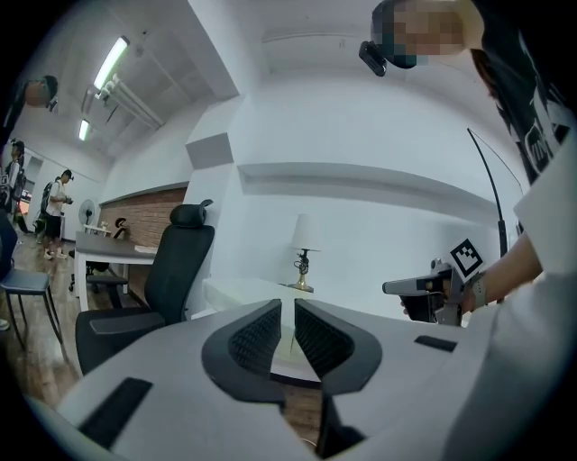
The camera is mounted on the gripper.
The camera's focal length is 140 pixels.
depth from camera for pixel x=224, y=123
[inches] about 28.9 in
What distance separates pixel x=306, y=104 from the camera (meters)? about 0.870 m
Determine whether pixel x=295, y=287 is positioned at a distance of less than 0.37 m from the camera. no
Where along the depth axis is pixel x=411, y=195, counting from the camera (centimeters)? about 75.0 cm
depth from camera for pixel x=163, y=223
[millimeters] about 1131 mm
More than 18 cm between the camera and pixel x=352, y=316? no
